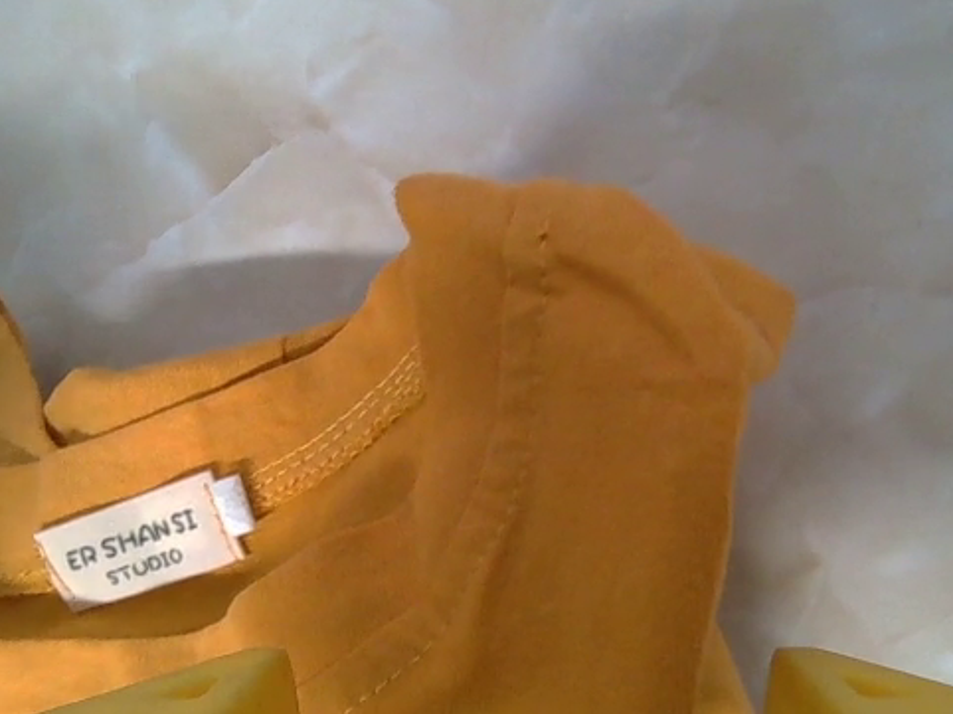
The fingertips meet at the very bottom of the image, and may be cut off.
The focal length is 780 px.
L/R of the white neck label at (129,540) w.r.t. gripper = left
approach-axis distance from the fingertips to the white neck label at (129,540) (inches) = 2
